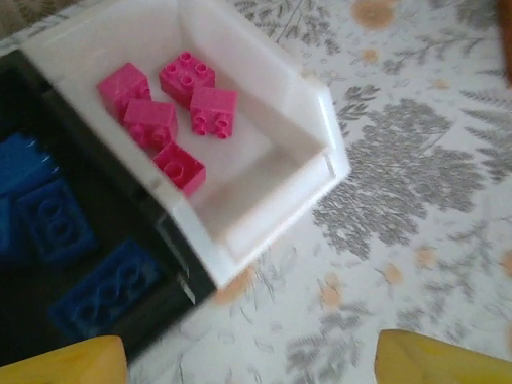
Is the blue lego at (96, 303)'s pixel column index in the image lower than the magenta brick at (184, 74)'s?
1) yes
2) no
1
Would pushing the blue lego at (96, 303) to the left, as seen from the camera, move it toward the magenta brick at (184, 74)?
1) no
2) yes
1
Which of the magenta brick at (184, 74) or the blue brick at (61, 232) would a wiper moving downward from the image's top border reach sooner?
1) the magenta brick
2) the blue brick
1
